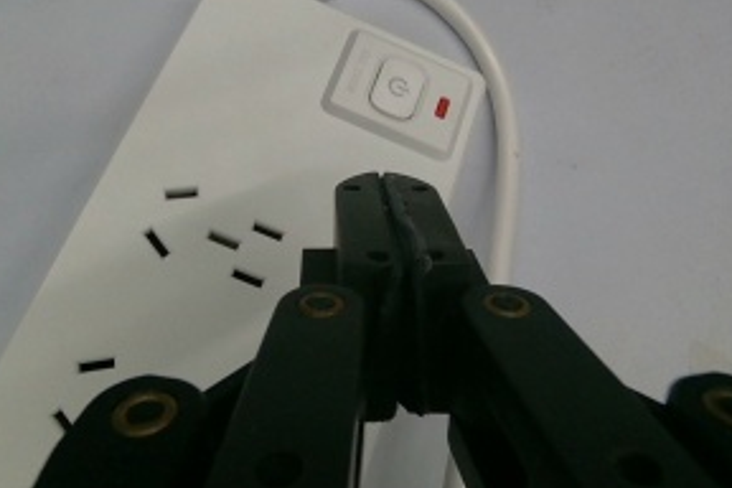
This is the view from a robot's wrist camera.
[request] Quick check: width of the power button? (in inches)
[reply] roughly 0.5 in
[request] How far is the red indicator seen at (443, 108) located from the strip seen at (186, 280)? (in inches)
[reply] roughly 3.3 in
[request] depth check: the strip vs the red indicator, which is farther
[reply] the red indicator
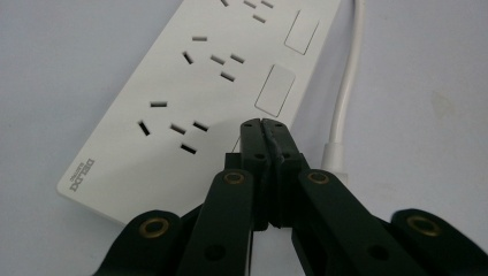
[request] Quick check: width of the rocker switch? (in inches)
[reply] roughly 0.6 in
